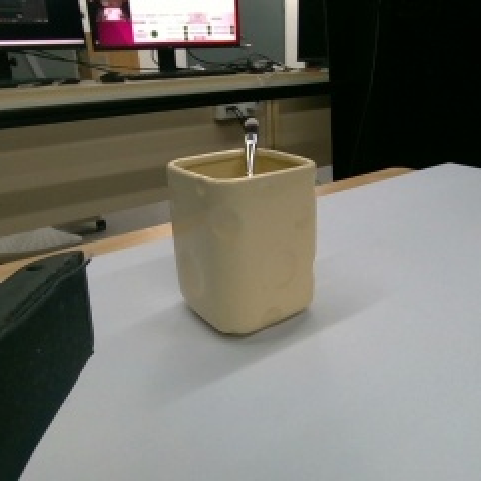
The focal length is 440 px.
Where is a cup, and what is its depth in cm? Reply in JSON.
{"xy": [245, 215], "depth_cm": 25.5}
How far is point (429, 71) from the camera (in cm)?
141.8
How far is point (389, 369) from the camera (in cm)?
25.4
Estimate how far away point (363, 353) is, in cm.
27.0
